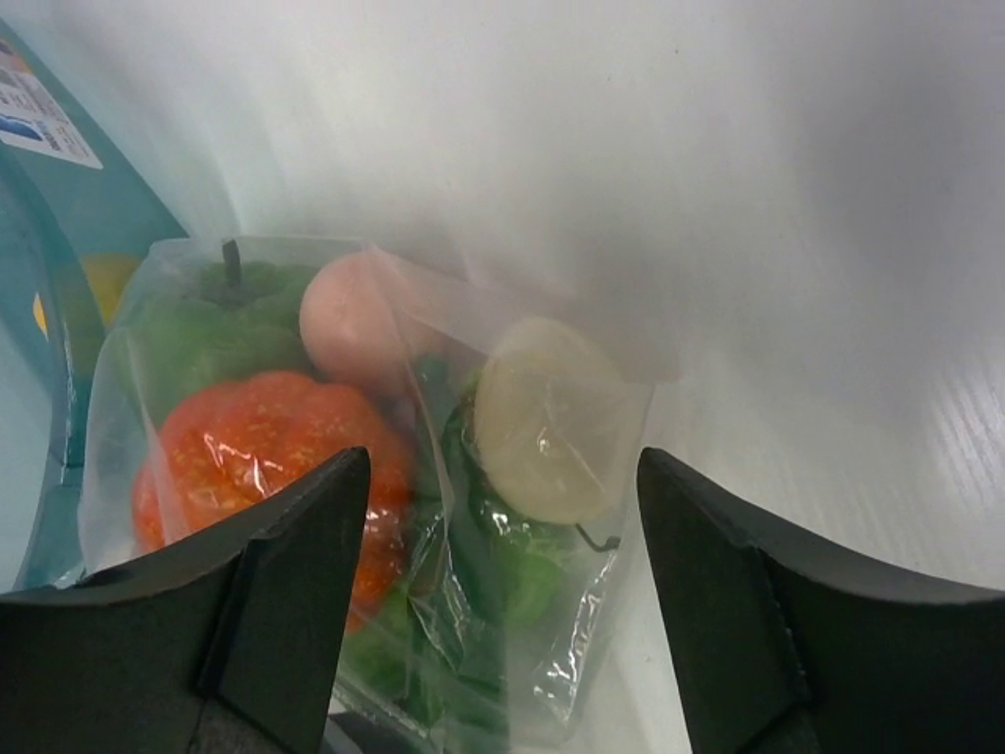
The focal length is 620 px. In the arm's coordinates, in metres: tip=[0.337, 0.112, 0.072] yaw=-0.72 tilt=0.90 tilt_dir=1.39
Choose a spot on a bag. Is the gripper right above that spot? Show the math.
Bag: pixel (259, 357)
Going straight down, the gripper lands at: (540, 448)
Gap right in the picture ≈ -0.077 m
Gap up in the picture ≈ 0.024 m
Picture right, in the arm's axes = (cos(yaw), sin(yaw)) = (cos(-0.72), sin(-0.72)) = (0.752, -0.659)
Picture up, in the arm's axes = (-sin(yaw), cos(yaw)) = (0.659, 0.752)
Move = gap right · picture right + gap up · picture up = -0.077 · (0.752, -0.659) + 0.024 · (0.659, 0.752) = (-0.042, 0.069) m
Goal = tip + move = (0.337, 0.112) + (-0.042, 0.069) = (0.295, 0.181) m
Length of the move = √((-0.042)² + 0.069²) = 0.081 m
Lined up (within 0.02 m)? 0.081 ≥ 0.02, so no
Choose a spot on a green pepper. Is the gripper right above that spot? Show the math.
Green pepper: pixel (225, 329)
Going straight down, the gripper lands at: (540, 448)
Gap right in the picture ≈ -0.089 m
Gap up in the picture ≈ 0.032 m
Picture right, in the arm's axes = (cos(yaw), sin(yaw)) = (cos(-0.72), sin(-0.72)) = (0.752, -0.659)
Picture up, in the arm's axes = (-sin(yaw), cos(yaw)) = (0.659, 0.752)
Move = gap right · picture right + gap up · picture up = -0.089 · (0.752, -0.659) + 0.032 · (0.659, 0.752) = (-0.046, 0.083) m
Goal = tip + move = (0.337, 0.112) + (-0.046, 0.083) = (0.291, 0.195) m
Length of the move = √((-0.046)² + 0.083²) = 0.095 m
Lined up (within 0.02 m)? 0.095 ≥ 0.02, so no
